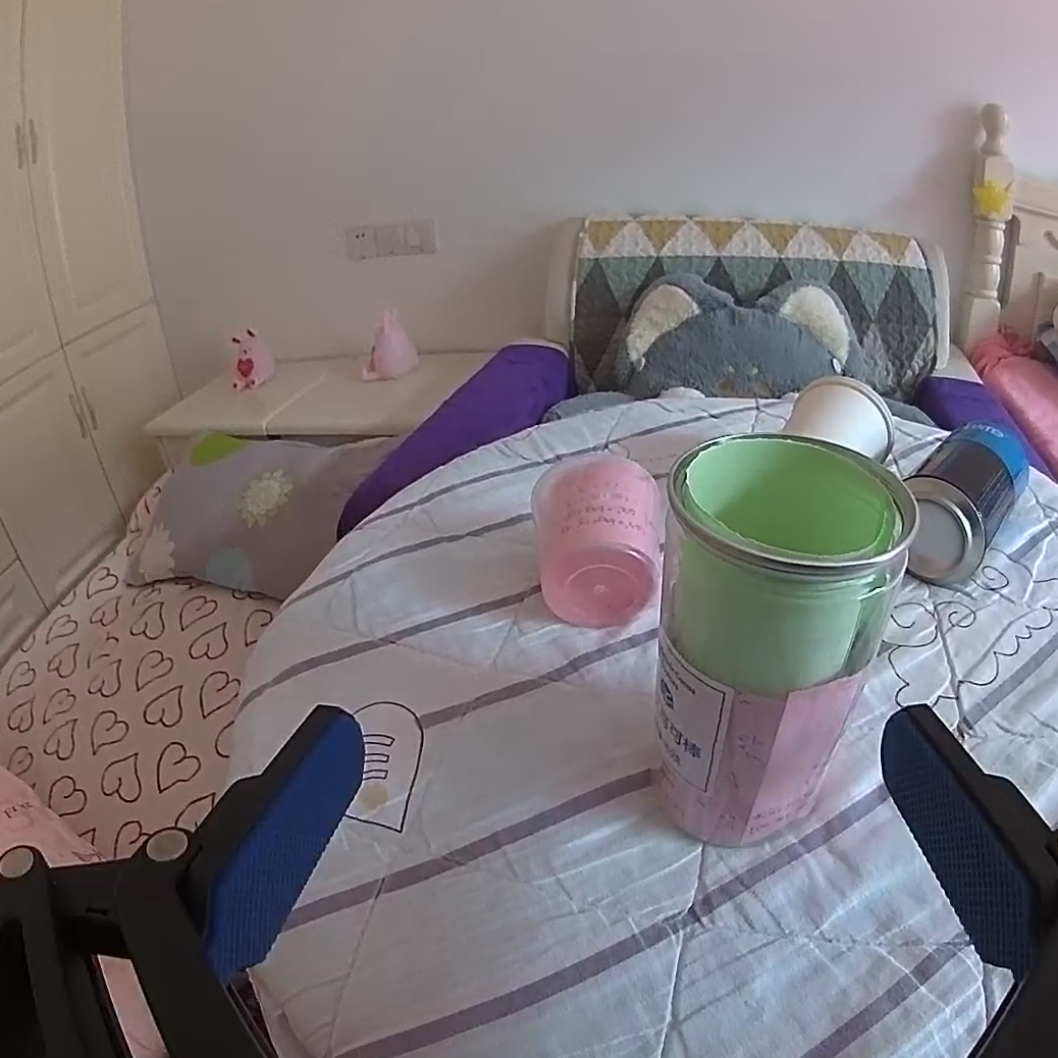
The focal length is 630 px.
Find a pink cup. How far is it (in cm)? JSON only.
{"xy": [599, 552], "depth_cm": 28.1}
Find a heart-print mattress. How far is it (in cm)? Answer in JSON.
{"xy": [112, 673], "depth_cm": 81.2}
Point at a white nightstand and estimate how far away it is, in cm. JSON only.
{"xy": [305, 394], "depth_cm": 128.6}
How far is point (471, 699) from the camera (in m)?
0.264
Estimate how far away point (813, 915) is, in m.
0.176
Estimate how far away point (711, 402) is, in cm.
52.2
